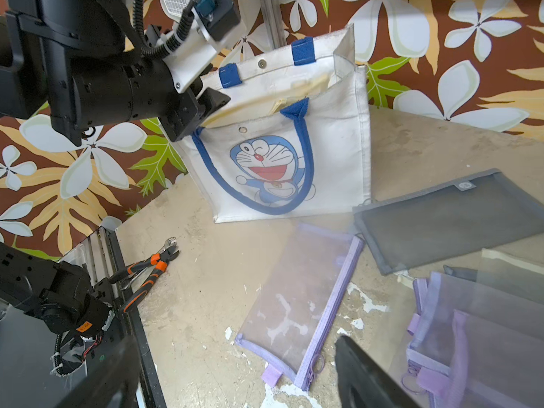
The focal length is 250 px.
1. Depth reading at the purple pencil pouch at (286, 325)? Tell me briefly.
Around 37.1 centimetres.
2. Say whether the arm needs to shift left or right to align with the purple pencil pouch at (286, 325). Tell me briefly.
Easy: right.
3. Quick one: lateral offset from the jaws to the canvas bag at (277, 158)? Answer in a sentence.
I'd say 6.4 centimetres right.
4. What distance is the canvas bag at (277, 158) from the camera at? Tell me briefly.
Approximately 39.6 centimetres.
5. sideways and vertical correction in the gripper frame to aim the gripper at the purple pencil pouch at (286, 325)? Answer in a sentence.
The gripper should go 7.5 centimetres right and 22.3 centimetres down.
